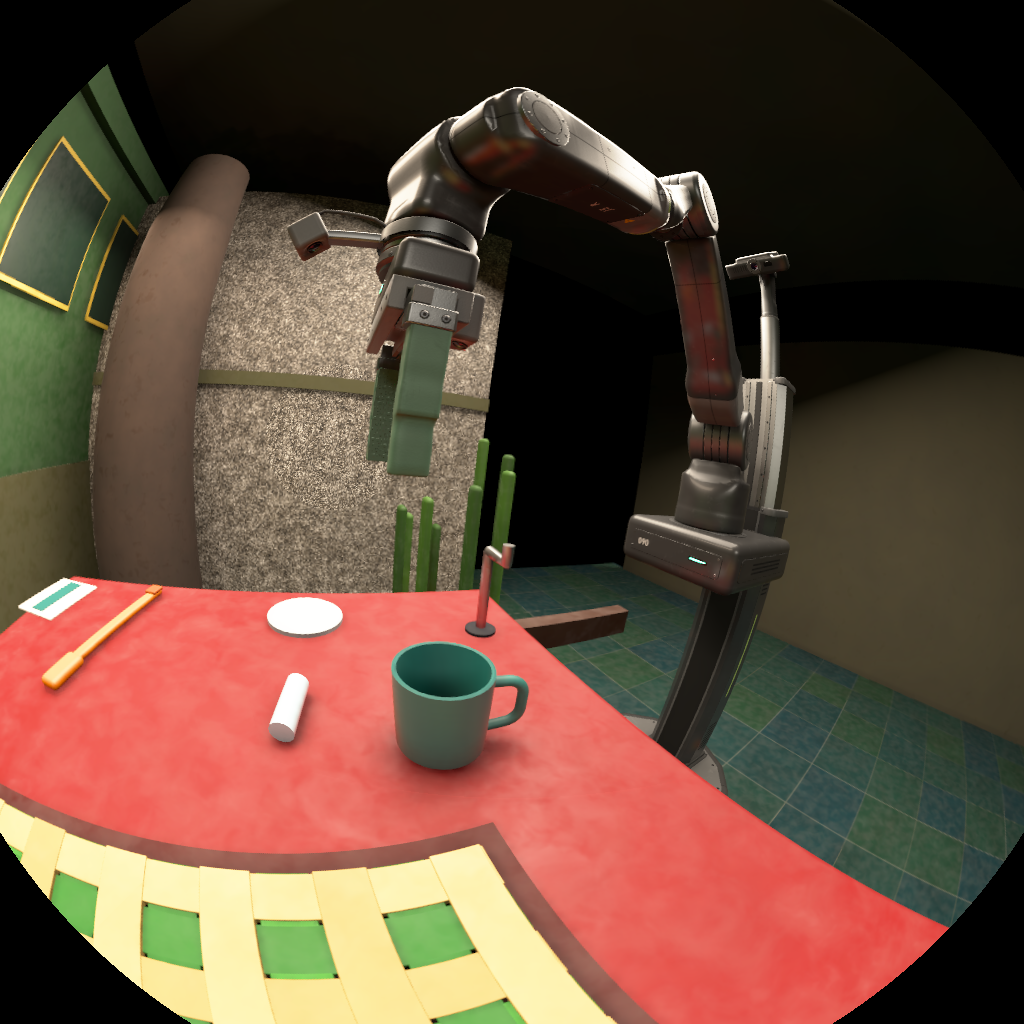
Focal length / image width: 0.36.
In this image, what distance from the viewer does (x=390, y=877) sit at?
137mm

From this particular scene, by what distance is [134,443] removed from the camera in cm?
80.6

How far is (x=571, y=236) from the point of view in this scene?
7.417 feet

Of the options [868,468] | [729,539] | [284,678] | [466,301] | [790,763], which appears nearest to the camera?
[466,301]

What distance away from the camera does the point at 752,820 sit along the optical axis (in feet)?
0.620

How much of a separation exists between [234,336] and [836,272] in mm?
3910

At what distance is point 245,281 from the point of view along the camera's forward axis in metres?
1.236

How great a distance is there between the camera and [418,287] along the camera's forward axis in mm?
148

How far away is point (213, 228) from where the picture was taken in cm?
80.8

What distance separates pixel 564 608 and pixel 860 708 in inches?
85.04

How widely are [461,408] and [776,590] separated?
259.9 cm

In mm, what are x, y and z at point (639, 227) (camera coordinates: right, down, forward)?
(129, -289, 274)

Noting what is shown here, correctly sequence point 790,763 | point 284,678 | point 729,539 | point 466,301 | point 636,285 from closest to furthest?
point 466,301
point 284,678
point 729,539
point 790,763
point 636,285

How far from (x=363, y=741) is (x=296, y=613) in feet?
0.866

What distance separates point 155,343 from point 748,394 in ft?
6.321

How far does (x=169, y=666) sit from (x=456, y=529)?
5.973 ft

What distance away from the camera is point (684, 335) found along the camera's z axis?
48.2cm

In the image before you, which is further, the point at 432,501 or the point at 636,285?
the point at 636,285

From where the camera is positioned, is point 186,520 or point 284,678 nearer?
point 284,678

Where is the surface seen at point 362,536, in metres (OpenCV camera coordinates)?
(-0.799, 0.131, 1.832)

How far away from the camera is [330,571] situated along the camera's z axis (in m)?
1.779

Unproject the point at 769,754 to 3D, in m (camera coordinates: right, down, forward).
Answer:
(1.089, 1.026, 1.022)

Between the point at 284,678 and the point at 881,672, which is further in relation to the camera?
the point at 881,672
